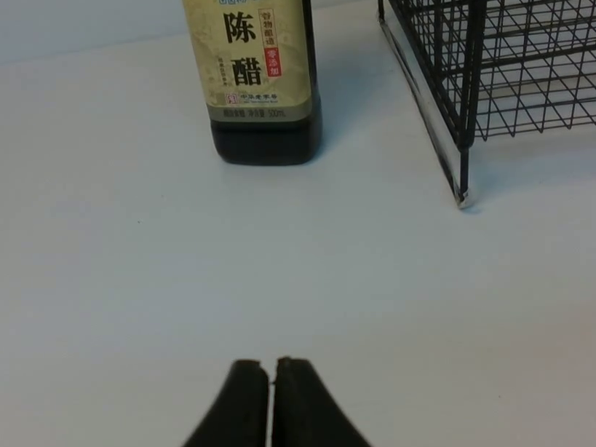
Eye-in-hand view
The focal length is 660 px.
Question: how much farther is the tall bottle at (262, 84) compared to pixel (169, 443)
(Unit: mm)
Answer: 86 mm.

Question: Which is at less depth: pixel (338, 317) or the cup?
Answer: Not in view.

